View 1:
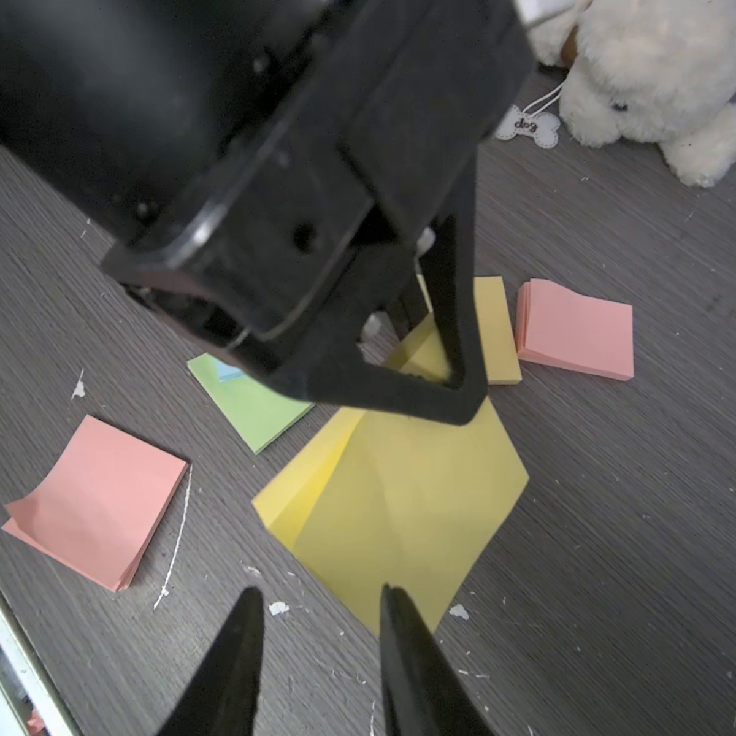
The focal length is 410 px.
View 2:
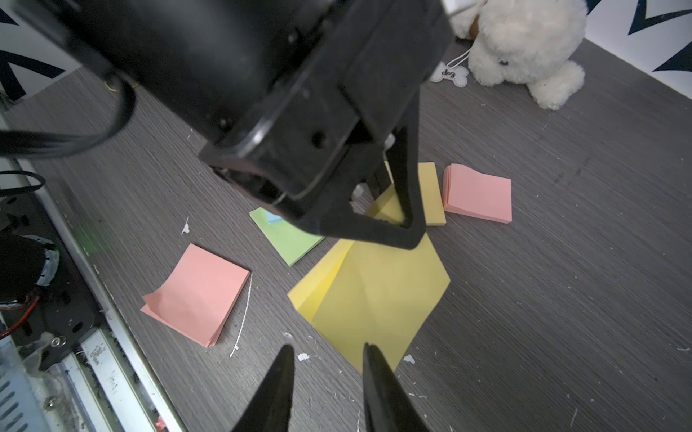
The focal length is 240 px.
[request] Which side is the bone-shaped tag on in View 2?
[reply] right
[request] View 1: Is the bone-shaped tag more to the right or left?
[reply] right
